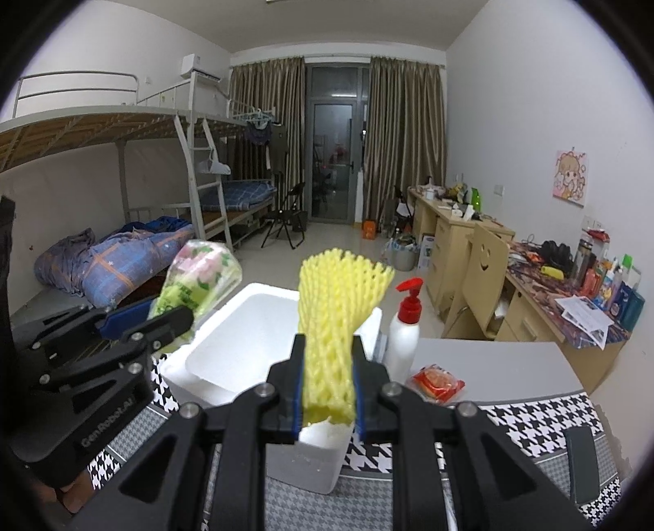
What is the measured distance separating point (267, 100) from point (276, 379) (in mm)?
4090

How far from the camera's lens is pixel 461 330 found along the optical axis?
4.595ft

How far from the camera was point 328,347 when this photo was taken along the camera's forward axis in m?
0.09

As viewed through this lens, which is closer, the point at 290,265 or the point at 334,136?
the point at 290,265

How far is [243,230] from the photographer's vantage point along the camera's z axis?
9.964ft

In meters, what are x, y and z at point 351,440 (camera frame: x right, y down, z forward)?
(0.031, 0.215, 0.280)

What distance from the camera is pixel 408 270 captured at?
2481 mm

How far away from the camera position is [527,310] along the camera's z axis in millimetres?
677

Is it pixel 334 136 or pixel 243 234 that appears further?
pixel 334 136

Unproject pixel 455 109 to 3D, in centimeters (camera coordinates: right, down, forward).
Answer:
(170.0, -224.3, 243.7)

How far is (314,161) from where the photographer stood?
11.719 ft

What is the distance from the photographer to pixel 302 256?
273.1 cm

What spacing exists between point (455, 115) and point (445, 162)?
2.486 feet

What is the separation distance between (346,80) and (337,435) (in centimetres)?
415.4

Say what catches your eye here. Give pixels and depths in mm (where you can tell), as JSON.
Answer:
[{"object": "bag", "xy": [196, 278], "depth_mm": 147}, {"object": "yellow foam fruit net", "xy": [333, 323]}, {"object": "houndstooth cloth", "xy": [531, 433]}, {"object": "dark phone", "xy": [583, 466]}, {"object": "red snack packet", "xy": [437, 382], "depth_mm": 342}]

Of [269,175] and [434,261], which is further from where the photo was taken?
[269,175]

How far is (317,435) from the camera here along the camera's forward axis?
143 millimetres

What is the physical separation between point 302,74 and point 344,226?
2.53 meters
